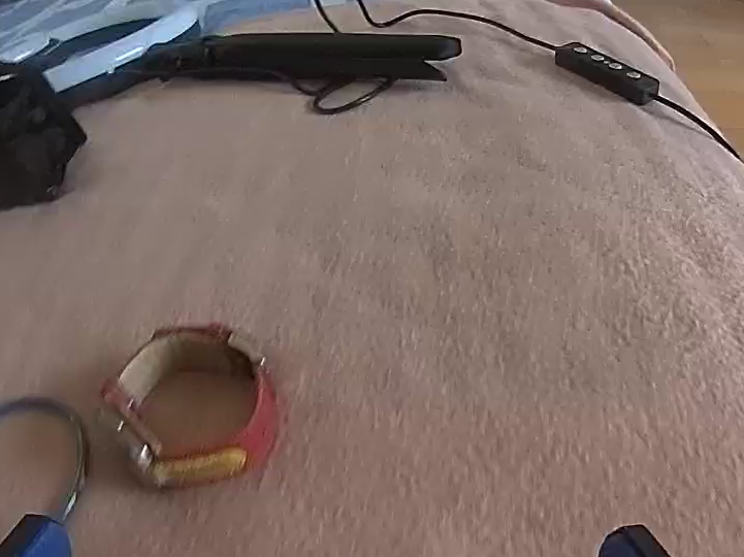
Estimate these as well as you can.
How wide does the hand have to open to take the watch at (195, 410)? No need to be exact.
=> 53 millimeters
From the camera, how far is the watch at (195, 410)? No need to be exact.
=> 213 millimeters
